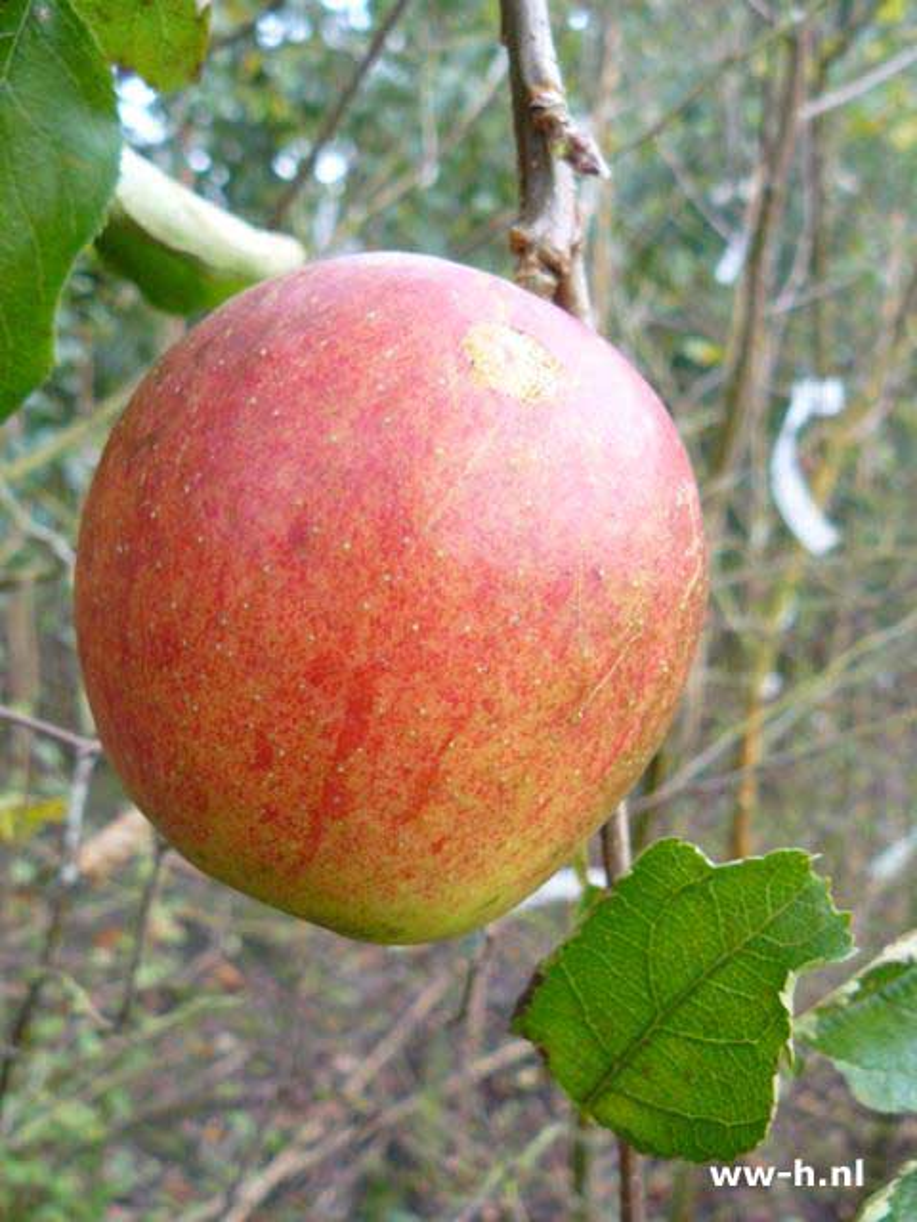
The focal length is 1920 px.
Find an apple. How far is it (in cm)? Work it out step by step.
Position in the image: (386, 592)
Edges: (329, 925), (438, 260)
Span in pixels = sqrt((438 - 329)^2 + (925 - 260)^2) = 674 px
Real span: about 7.8 cm
Depth = focal length * real span / span in pixels = 1920 * 7.8 / 674 = 22.2 cm
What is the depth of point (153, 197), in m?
0.287
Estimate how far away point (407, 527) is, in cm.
21.5
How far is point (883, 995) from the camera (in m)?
0.263
